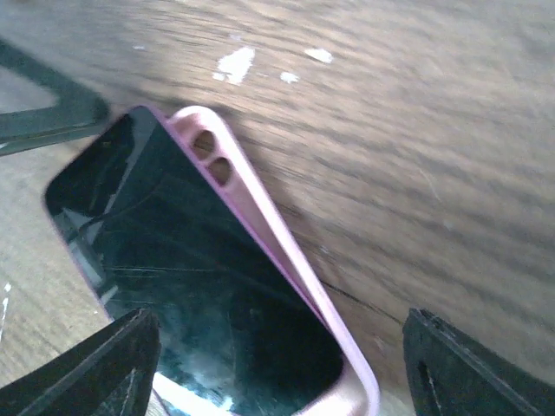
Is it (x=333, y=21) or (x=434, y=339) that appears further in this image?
(x=333, y=21)

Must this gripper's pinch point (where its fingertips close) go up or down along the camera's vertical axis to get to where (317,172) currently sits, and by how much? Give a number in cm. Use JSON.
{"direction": "up", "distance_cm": 5.0}

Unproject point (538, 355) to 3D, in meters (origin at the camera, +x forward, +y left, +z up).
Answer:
(0.111, -0.087, -0.049)

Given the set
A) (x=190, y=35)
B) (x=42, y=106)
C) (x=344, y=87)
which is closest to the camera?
(x=344, y=87)

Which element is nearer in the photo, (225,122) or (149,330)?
(149,330)

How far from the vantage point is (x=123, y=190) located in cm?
15.0

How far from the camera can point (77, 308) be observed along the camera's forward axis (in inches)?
6.97

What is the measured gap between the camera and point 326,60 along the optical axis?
0.154m

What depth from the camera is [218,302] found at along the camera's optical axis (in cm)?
13.1

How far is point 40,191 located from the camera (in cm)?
20.1

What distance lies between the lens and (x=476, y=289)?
0.119 m

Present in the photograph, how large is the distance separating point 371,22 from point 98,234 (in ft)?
0.507

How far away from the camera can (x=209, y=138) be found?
0.167 metres

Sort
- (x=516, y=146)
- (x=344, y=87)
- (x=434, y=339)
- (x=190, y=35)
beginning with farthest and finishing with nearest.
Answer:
(x=190, y=35) → (x=344, y=87) → (x=516, y=146) → (x=434, y=339)

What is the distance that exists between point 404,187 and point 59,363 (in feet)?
0.398

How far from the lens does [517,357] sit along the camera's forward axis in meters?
0.112

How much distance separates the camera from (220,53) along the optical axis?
0.174 m

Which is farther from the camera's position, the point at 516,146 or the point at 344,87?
the point at 344,87

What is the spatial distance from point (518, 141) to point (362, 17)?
84 millimetres

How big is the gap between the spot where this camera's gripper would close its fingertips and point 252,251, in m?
0.041

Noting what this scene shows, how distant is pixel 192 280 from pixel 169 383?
0.143 feet

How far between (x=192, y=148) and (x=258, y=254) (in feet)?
0.233

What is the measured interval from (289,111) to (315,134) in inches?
0.69

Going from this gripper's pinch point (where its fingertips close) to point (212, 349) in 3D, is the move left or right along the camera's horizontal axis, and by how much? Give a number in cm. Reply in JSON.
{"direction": "left", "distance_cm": 2.6}

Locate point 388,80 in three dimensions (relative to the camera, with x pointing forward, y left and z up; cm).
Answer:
(14.3, -4.8, 5.4)

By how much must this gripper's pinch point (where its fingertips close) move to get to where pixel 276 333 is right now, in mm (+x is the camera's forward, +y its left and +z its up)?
(29, 1, -12)

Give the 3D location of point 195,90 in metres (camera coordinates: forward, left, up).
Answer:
(0.175, 0.042, 0.061)
